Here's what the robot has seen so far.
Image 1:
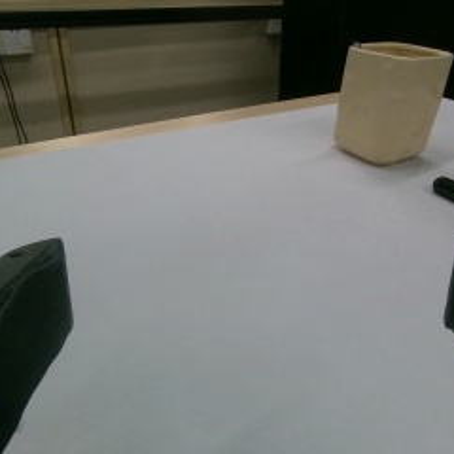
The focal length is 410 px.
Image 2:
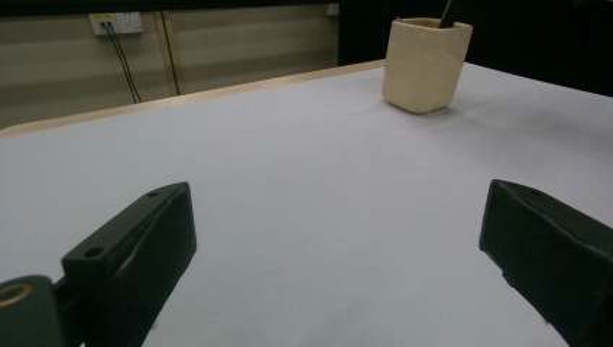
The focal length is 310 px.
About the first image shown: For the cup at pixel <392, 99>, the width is 10.0 cm.
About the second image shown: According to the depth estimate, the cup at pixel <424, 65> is 38.3 cm from the camera.
